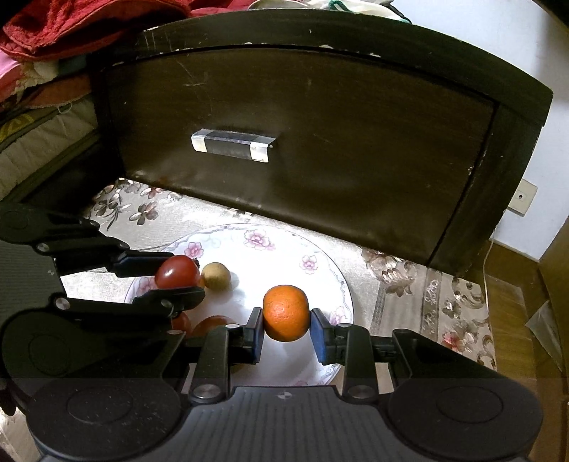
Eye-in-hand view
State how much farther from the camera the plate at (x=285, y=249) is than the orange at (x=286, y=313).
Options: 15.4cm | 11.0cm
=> 11.0cm
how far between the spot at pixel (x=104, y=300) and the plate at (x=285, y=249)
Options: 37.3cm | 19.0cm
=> 19.0cm
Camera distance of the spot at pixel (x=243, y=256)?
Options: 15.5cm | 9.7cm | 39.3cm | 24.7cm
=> 24.7cm
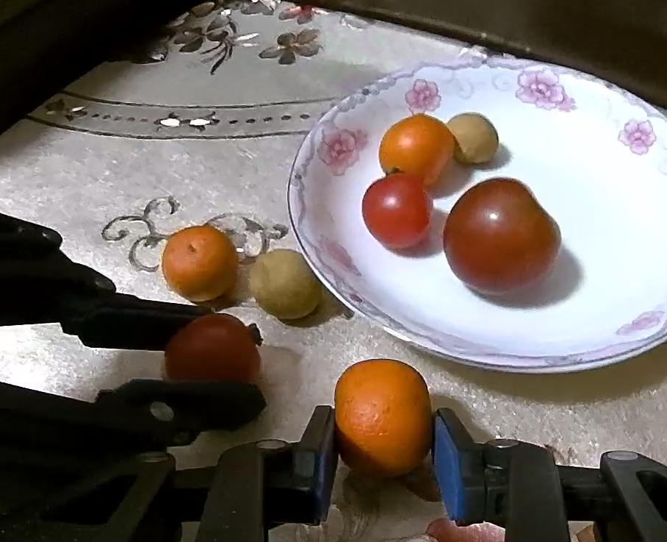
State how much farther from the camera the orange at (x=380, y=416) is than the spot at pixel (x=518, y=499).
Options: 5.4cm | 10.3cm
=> 5.4cm
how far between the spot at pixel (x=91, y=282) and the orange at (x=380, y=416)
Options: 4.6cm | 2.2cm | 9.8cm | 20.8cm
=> 9.8cm
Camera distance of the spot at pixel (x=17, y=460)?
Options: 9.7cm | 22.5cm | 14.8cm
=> 9.7cm
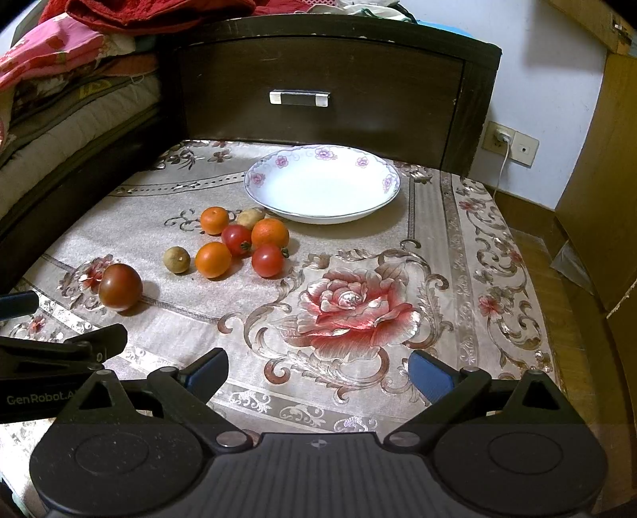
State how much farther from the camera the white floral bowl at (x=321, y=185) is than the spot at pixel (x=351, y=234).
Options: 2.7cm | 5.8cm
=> 5.8cm
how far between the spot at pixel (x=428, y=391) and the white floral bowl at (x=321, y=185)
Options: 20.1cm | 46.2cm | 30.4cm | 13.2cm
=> 30.4cm
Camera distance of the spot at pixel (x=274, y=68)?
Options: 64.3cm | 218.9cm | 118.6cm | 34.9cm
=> 34.9cm
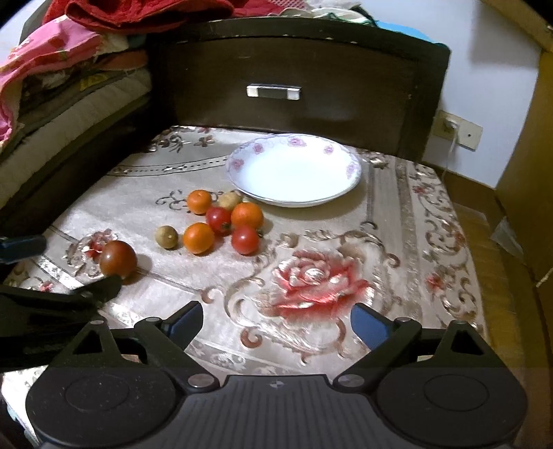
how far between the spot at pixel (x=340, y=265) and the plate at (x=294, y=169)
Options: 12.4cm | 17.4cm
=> 17.4cm
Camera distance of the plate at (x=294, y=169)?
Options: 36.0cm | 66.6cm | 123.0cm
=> 36.0cm
